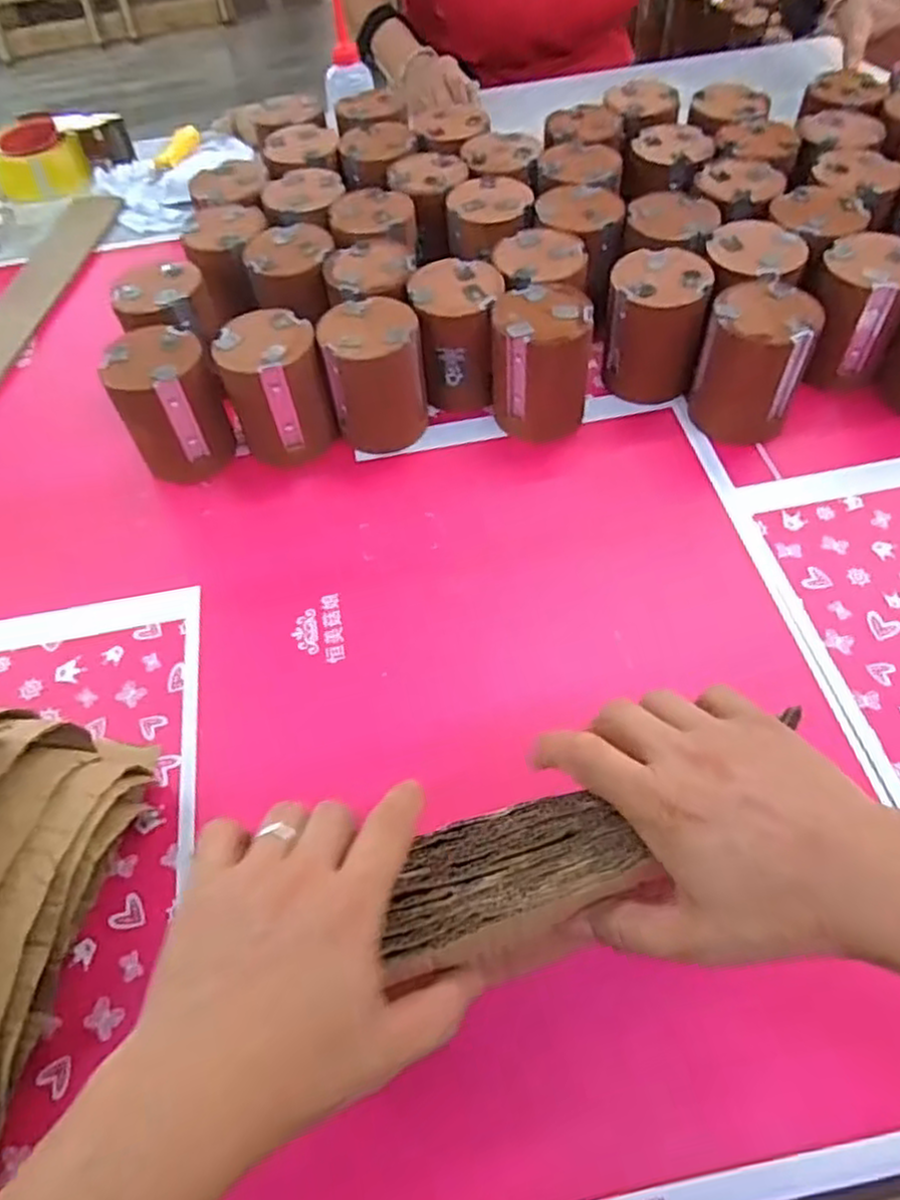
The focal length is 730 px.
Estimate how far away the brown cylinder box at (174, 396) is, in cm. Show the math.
Edge pixels: (132, 331), (207, 480)
Actual span: about 13.8 cm
Span in the image = sqrt((207 - 132)^2 + (480 - 331)^2) = 167 px
Depth = focal length * actual span / span in the image = 730 * 13.8 / 167 = 60.3 cm
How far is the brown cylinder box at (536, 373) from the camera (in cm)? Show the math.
Edge pixels: (543, 284), (543, 443)
Actual span: about 13.1 cm
Span in the image = 443 - 284 = 159 px
Depth = focal length * actual span / span in the image = 730 * 13.1 / 159 = 60.1 cm
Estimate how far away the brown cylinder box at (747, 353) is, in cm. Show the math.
Edge pixels: (780, 281), (720, 445)
Actual span: about 14.1 cm
Span in the image = sqrt((780 - 720)^2 + (445 - 281)^2) = 175 px
Depth = focal length * actual span / span in the image = 730 * 14.1 / 175 = 58.8 cm
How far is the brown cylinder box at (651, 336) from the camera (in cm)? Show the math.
Edge pixels: (666, 248), (644, 405)
Actual span: about 13.5 cm
Span in the image = sqrt((666 - 644)^2 + (405 - 248)^2) = 159 px
Depth = focal length * actual span / span in the image = 730 * 13.5 / 159 = 62.0 cm
